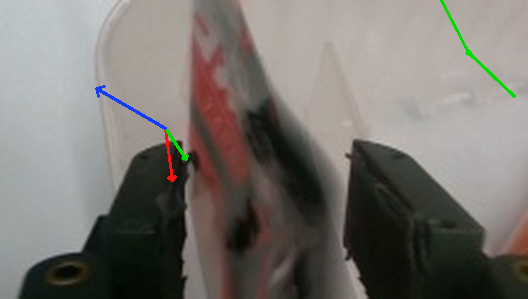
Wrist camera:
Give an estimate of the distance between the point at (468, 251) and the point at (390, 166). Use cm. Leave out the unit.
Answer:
2.2
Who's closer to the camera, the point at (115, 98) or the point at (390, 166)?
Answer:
point at (390, 166)
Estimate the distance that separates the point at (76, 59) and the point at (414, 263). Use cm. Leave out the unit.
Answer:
19.1
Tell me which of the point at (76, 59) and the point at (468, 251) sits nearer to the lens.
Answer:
point at (468, 251)
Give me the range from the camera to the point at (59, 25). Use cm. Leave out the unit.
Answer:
23.6
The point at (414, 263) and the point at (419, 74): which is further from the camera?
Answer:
point at (419, 74)
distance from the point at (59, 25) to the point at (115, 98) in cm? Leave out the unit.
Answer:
13.3
